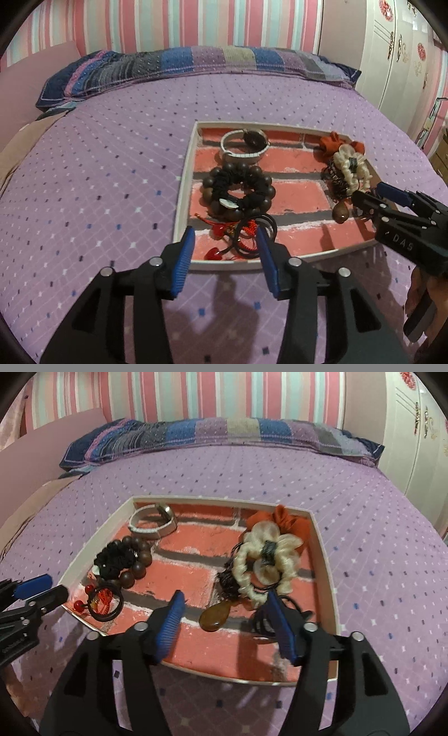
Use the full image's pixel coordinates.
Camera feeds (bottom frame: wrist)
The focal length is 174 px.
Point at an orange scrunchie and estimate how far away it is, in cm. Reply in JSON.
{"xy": [280, 519], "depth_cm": 23.4}
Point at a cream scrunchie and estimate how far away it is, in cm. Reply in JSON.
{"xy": [266, 563], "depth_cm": 18.3}
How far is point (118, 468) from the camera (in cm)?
63.9
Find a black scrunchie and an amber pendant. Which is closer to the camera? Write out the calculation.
Black scrunchie: at (126, 563), depth ≈ 19.2 cm
Amber pendant: at (214, 619), depth ≈ 16.3 cm
Compare the depths: 16.3 < 19.2
Answer: amber pendant
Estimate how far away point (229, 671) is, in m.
0.13
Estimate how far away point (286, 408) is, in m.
1.00
